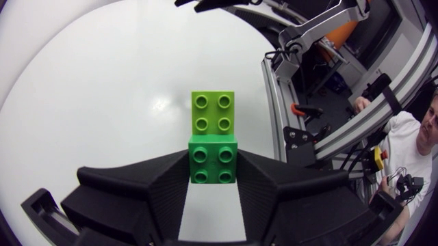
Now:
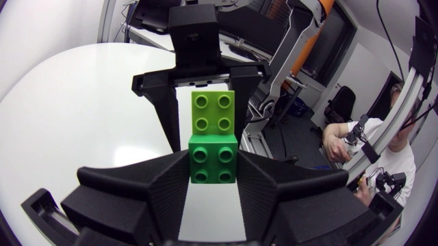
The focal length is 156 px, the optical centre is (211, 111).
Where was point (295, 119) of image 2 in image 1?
[333, 94]
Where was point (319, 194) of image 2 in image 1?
on the gripper
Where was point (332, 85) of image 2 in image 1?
[373, 70]
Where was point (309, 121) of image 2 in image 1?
[346, 101]
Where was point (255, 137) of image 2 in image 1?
[284, 82]
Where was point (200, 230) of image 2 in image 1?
hidden
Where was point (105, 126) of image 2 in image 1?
[142, 57]
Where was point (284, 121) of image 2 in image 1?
[321, 94]
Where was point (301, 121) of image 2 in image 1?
[338, 99]
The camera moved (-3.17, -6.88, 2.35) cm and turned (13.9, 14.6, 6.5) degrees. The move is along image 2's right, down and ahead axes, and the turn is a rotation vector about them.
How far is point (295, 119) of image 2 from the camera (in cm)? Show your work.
Same point in image 1: (333, 94)
Lens distortion: too large to triangulate
Estimated depth ≈ 258.5 cm
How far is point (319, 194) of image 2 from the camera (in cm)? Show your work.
Same point in image 1: it moves with the camera, so can't triangulate
Estimated depth ≈ 3.5 cm
